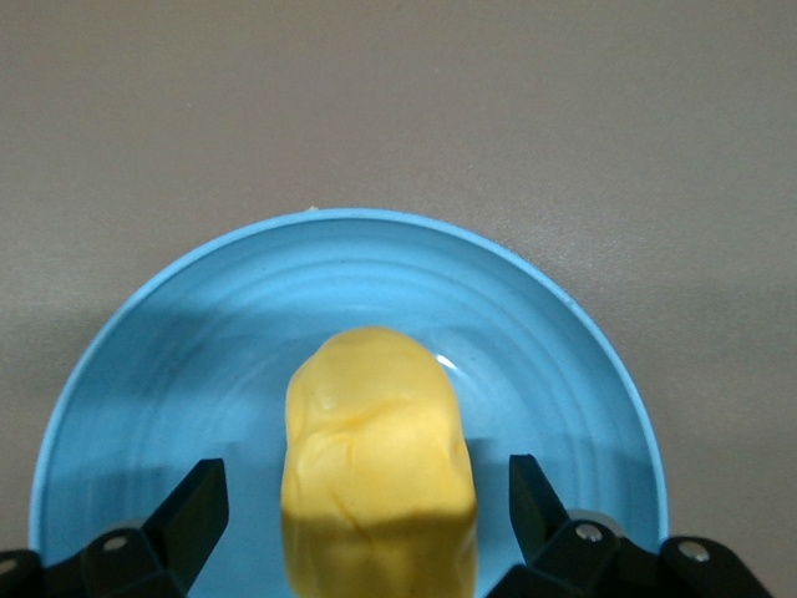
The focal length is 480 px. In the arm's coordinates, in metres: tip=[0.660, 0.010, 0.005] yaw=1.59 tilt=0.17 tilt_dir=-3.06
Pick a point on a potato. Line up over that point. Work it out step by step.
Potato: at (377, 459)
Spot straight below the gripper: (369, 476)
Error right in the image ≈ 0.005 m
Error up in the image ≈ 0.019 m
Image right, in the arm's axes = (cos(yaw), sin(yaw)) = (cos(1.59), sin(1.59)) = (-0.019, 1.000)
Image up, in the arm's axes = (-sin(yaw), cos(yaw)) = (-1.000, -0.019)
Move = error right · image right + error up · image up = 0.005 · (-0.019, 1.000) + 0.019 · (-1.000, -0.019) = (-0.019, 0.005) m
New position = tip + move = (0.660, 0.010) + (-0.019, 0.005) = (0.641, 0.015) m
Length of the move = √((-0.019)² + 0.005²) = 0.01965 m
Lined up before moving (within 0.02 m)? 0.01965 < 0.02, so yes
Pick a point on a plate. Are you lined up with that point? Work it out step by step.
Plate: at (187, 336)
Spot straight below the gripper: (369, 476)
Error right in the image ≈ -0.059 m
Error up in the image ≈ 0.048 m
Image right, in the arm's axes = (cos(yaw), sin(yaw)) = (cos(1.59), sin(1.59)) = (-0.019, 1.000)
Image up, in the arm's axes = (-sin(yaw), cos(yaw)) = (-1.000, -0.019)
Move = error right · image right + error up · image up = -0.059 · (-0.019, 1.000) + 0.048 · (-1.000, -0.019) = (-0.047, -0.060) m
New position = tip + move = (0.660, 0.010) + (-0.047, -0.060) = (0.613, -0.050) m
Length of the move = √((-0.047)² + (-0.060)²) = 0.076 m
Lined up (within 0.02 m)? 0.076 ≥ 0.02, so no
